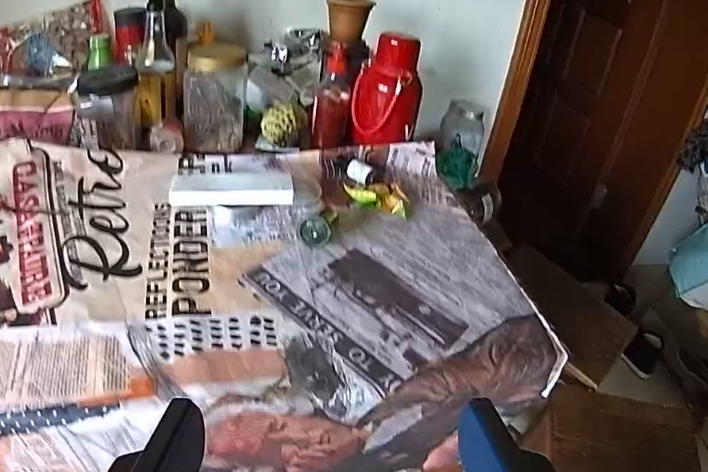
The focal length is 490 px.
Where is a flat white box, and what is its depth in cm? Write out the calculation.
Pixel: (232, 186)
Edge pixels: (169, 189), (293, 188)
Apparent size = √((293 - 169)² + (189 - 188)²) = 124 px
Actual size ≈ 15.5 cm
Distance from the camera = focal length × actual size / apparent size = 490 × 15.5 / 124 = 61.2 cm
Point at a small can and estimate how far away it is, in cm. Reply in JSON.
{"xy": [316, 231], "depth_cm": 54.7}
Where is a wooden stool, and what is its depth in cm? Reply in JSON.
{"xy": [621, 448], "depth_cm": 71.6}
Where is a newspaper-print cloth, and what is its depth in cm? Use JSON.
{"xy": [204, 319], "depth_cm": 47.4}
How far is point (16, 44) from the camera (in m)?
0.74
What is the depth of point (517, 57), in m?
1.03
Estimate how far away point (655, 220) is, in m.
1.55
